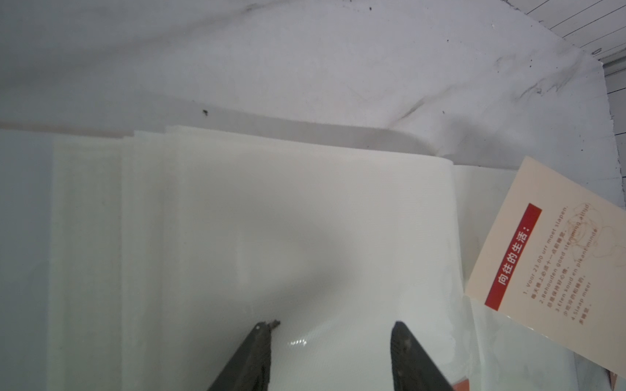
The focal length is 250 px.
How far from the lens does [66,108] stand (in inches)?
3.43

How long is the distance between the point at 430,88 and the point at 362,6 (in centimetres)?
7.3

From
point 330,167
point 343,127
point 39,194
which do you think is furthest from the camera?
point 343,127

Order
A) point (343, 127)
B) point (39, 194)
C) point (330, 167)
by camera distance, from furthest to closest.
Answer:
point (343, 127)
point (330, 167)
point (39, 194)

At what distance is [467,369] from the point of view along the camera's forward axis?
0.510 feet

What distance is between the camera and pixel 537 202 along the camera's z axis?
15.5 centimetres

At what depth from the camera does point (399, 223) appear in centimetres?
13.4

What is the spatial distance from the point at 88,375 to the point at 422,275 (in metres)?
0.145

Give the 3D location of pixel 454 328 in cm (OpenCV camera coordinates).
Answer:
(8.6, 7.6, 14.8)

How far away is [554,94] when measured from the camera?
0.301 m

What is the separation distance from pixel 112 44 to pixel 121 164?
0.146 feet

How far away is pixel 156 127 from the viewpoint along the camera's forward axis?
9.8 cm

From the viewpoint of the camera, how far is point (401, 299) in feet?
0.425

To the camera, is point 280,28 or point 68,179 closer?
point 68,179

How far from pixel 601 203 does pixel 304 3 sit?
22.4 centimetres

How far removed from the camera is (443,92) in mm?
190

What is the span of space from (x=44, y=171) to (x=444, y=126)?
21.9cm

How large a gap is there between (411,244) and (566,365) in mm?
266

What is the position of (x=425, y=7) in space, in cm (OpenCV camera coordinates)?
(8.9, -13.9, 19.0)

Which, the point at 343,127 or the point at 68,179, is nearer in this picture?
the point at 68,179

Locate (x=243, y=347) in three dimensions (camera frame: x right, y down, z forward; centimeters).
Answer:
(-2.2, 4.6, 8.1)

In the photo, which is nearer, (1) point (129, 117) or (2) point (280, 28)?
(1) point (129, 117)

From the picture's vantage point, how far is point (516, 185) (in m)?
0.155
